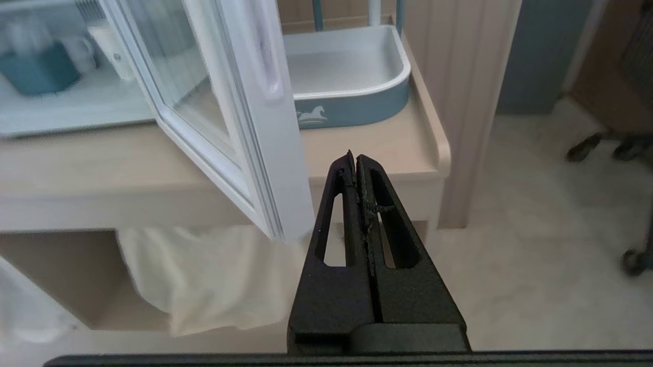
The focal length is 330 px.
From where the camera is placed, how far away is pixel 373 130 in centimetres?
52.1

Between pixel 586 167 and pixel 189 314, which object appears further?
pixel 586 167

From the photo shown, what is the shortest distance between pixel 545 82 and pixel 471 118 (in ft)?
4.155

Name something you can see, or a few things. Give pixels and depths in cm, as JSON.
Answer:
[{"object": "door", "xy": [245, 127], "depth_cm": 24.5}]

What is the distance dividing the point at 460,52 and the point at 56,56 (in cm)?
99.0

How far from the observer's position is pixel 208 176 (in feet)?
1.414

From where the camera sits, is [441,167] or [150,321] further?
[150,321]

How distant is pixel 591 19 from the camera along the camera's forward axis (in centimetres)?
189.4

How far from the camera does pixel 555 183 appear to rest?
1.572 m

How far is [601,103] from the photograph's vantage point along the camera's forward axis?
77.19 inches

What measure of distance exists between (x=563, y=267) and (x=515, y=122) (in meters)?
0.988

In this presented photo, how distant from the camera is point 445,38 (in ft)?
3.196

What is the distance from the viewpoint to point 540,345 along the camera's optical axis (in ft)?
3.481

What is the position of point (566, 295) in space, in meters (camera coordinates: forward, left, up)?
(1.191, -0.855, -0.410)

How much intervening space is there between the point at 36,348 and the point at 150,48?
99.0 cm

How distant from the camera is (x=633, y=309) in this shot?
114.4 centimetres

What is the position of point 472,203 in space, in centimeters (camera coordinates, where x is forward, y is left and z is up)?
(153.4, -66.4, -9.7)

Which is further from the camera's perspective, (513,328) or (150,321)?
(513,328)
